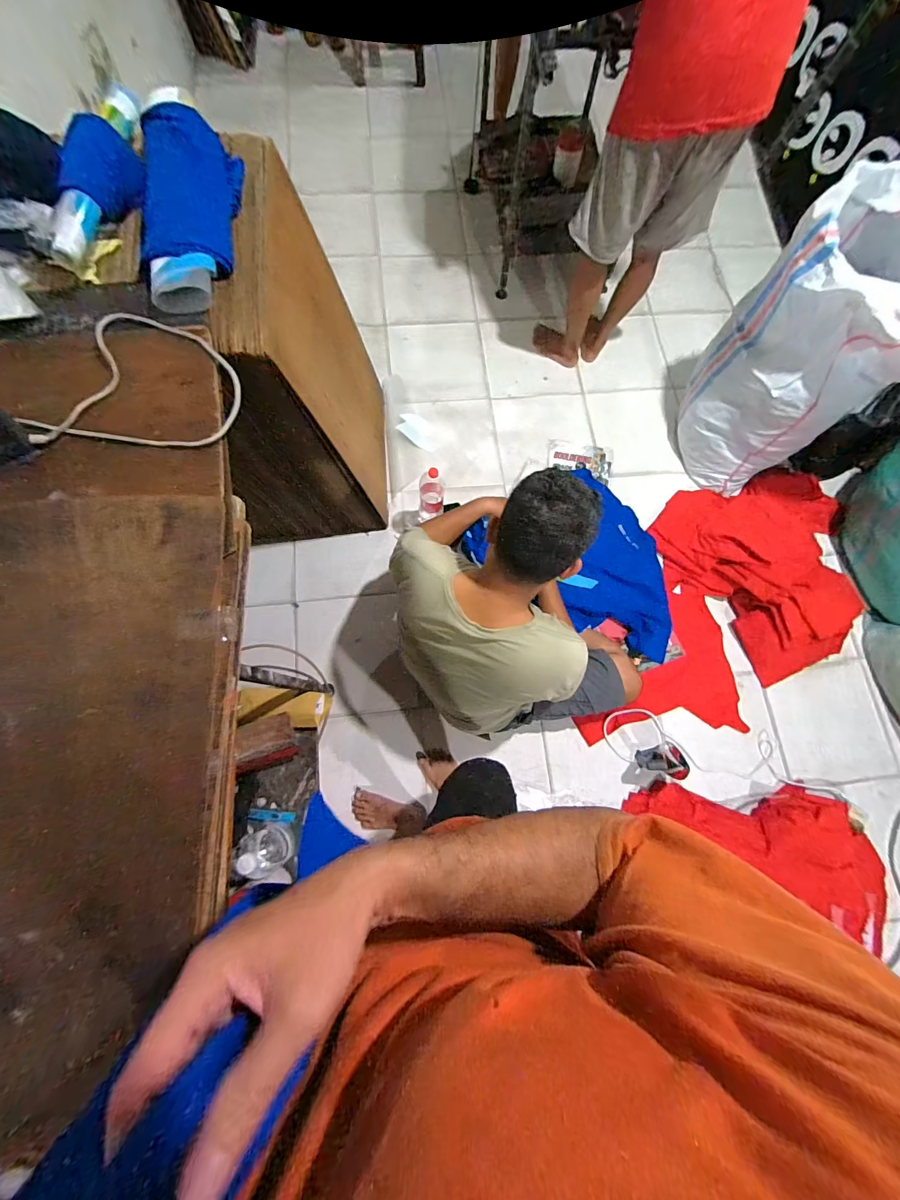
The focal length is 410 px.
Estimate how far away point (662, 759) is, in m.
1.210
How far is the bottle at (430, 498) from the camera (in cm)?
135.7
